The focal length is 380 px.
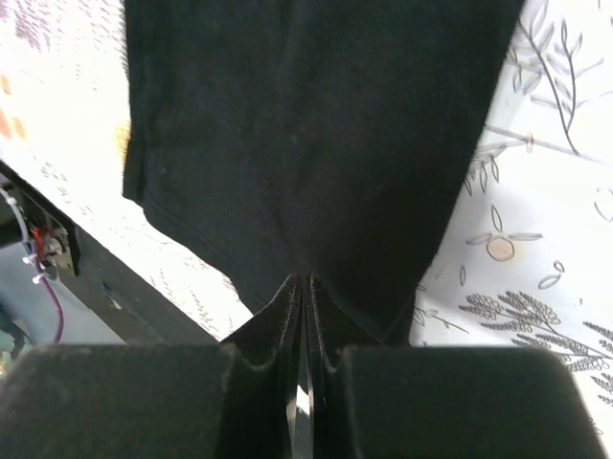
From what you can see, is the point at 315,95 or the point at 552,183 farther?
the point at 315,95

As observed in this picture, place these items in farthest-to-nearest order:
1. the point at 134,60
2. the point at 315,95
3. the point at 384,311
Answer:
1. the point at 134,60
2. the point at 384,311
3. the point at 315,95

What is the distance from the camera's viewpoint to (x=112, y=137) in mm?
255

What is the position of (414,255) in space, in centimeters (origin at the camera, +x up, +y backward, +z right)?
(-0.9, -15.9, 4.5)

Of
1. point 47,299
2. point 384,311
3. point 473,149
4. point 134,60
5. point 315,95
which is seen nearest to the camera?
point 473,149

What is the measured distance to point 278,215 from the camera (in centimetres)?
19.8

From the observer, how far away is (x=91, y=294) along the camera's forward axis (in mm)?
403

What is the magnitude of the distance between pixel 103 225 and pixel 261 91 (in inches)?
8.56

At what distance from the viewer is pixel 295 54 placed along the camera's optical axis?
15.2cm

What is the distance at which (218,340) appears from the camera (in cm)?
8.1

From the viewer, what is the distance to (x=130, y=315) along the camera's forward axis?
359 mm

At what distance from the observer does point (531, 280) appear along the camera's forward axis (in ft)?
0.432

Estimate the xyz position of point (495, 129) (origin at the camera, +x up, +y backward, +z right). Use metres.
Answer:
(0.034, -0.120, 0.061)

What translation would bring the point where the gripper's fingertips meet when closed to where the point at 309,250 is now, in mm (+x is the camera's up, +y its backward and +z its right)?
(11, -41, 3)

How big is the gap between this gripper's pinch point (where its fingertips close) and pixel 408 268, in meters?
0.047

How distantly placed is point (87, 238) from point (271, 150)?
0.852 ft

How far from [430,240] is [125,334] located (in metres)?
0.348

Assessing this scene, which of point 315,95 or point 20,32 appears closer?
point 315,95

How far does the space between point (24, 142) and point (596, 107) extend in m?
0.428

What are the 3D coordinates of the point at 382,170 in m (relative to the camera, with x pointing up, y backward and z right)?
(0.025, -0.151, 0.030)

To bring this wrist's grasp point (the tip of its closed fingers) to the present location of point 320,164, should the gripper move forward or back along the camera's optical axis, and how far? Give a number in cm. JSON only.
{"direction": "forward", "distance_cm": 1.9}

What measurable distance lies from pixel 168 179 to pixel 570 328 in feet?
0.719

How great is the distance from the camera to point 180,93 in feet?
0.663

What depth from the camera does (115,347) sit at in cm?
3.5

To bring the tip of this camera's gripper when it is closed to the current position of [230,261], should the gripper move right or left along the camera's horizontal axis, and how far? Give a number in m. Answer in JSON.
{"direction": "left", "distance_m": 0.046}

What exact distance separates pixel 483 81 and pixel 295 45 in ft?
0.241
